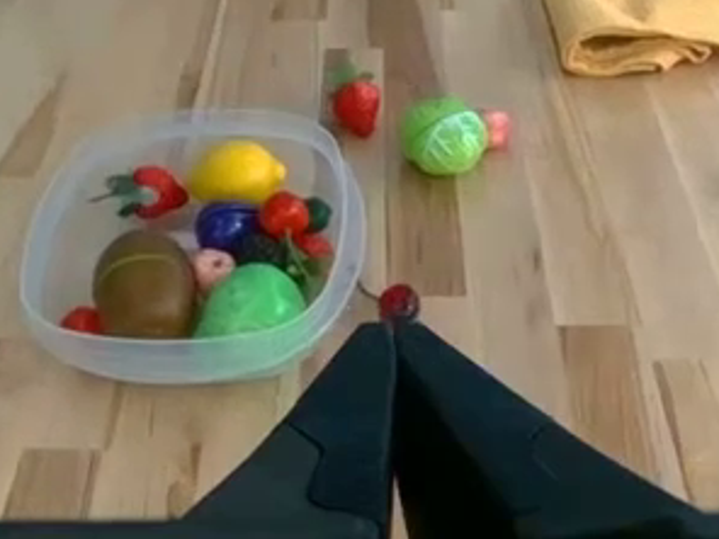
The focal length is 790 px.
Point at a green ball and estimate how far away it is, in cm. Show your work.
Position in the image: (440, 125)
Edge pixels: (402, 135), (487, 135)
Apparent size = 487 - 402 = 85 px
True size: about 5.0 cm
Depth = focal length * true size / apparent size = 790 * 5.0 / 85 = 46.5 cm
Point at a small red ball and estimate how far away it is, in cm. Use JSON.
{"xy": [397, 302], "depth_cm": 40.9}
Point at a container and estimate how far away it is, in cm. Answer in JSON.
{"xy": [74, 229], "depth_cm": 47.0}
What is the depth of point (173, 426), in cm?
37.9
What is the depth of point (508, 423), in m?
0.074
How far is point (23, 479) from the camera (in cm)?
36.5
